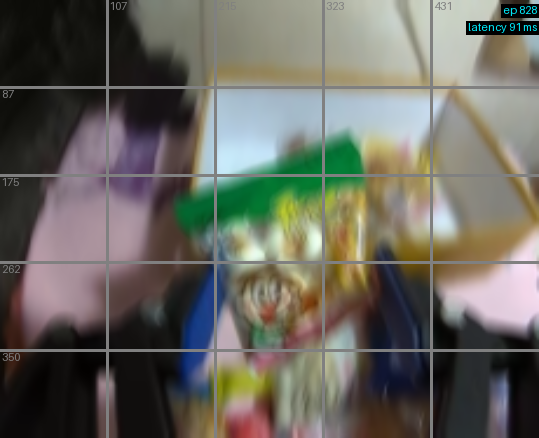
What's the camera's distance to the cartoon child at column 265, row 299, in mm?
Close to 114mm.
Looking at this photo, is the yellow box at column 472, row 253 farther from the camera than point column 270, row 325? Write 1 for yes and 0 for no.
1
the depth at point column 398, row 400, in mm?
Point column 398, row 400 sits about 243mm away.
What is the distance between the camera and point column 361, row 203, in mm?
Point column 361, row 203 sits about 112mm away.
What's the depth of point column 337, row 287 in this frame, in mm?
Close to 113mm.
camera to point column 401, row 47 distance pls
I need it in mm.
Roughly 438mm from the viewpoint.
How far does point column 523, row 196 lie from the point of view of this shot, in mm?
Somewhere near 266mm.
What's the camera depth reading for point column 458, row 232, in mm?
Maybe 374mm.
